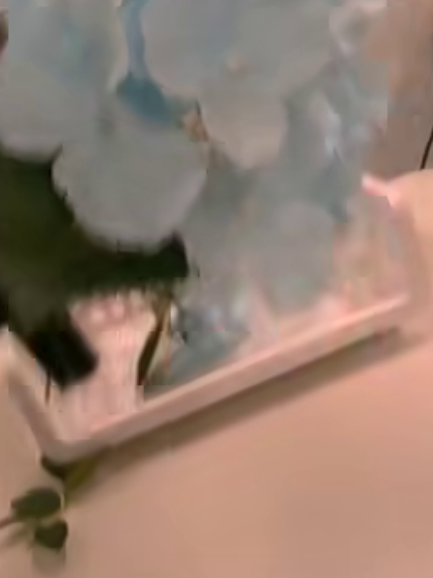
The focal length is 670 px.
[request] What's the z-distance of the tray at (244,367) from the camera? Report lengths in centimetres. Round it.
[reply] 57 cm
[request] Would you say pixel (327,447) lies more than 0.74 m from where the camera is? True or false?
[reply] False
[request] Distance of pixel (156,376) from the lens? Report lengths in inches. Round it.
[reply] 26 in
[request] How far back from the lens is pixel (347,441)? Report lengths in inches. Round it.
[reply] 20 in
